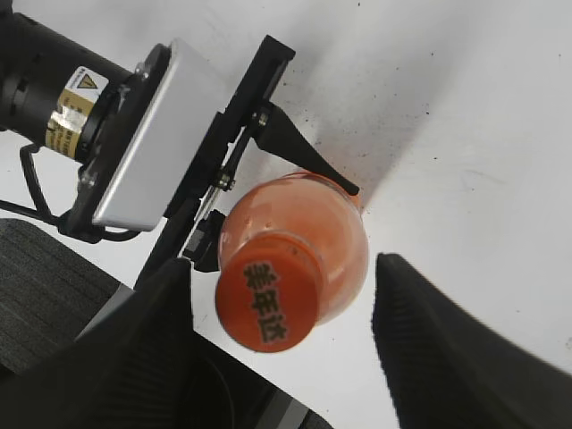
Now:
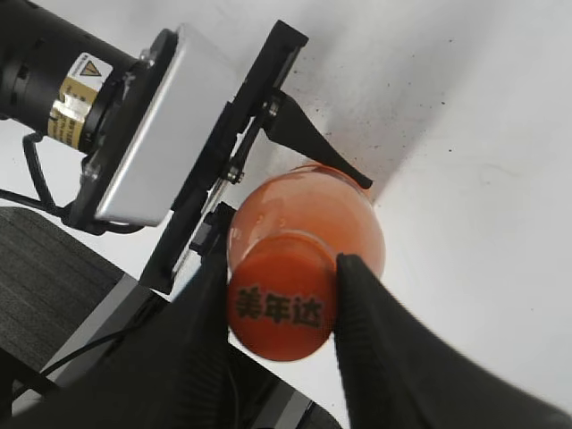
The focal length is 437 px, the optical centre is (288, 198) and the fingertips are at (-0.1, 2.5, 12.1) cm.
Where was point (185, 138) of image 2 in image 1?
[178, 145]
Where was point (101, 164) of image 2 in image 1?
[98, 171]
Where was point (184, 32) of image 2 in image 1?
[176, 47]
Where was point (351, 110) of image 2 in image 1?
[339, 120]
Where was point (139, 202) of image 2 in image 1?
[135, 207]
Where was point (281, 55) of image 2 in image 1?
[269, 69]
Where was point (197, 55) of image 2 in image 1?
[188, 69]
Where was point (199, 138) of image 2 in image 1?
[191, 147]
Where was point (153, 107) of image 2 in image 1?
[147, 117]
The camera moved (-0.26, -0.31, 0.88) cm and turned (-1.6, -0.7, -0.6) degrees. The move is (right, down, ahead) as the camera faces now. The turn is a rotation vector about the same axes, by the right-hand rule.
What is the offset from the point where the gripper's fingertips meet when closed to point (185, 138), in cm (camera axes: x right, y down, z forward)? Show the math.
Same point in image 1: (178, 145)
Lens distortion: small
Without the rotation = (178, 145) rotated by (1.6, 0.7, 0.6) degrees = (184, 132)
Parallax in y = 132 − 138 = -6 px, too small to triangulate
Estimated depth ≈ 15.2 cm
Right of the camera = (x − centre x) × depth / focal length = (185 − 288) × 15.2 / 437 = -3.6 cm
Down from the camera = (y − centre y) × depth / focal length = (138 − 198) × 15.2 / 437 = -2.1 cm
From the fingertips = (right, down, depth) − fingertips = (-3.6, -2.1, 15.2) − (-0.1, 2.5, 12.1) = (-3.5, -4.6, 3.1) cm
Between the fingers? no
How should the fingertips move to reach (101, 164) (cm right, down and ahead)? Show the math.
Same point in image 1: (98, 171)
Lens distortion: small
Without the rotation = (98, 171) rotated by (1.6, 0.7, 0.6) degrees = (104, 157)
Parallax in y = 157 − 164 = -7 px, too small to triangulate
Estimated depth ≈ 15.3 cm
Right of the camera = (x − centre x) × depth / focal length = (101 − 288) × 15.3 / 437 = -6.5 cm
Down from the camera = (y − centre y) × depth / focal length = (164 − 198) × 15.3 / 437 = -1.2 cm
From the fingertips = (right, down, depth) − fingertips = (-6.5, -1.2, 15.3) − (-0.1, 2.5, 12.1) = (-6.4, -3.7, 3.2) cm
Between the fingers? no
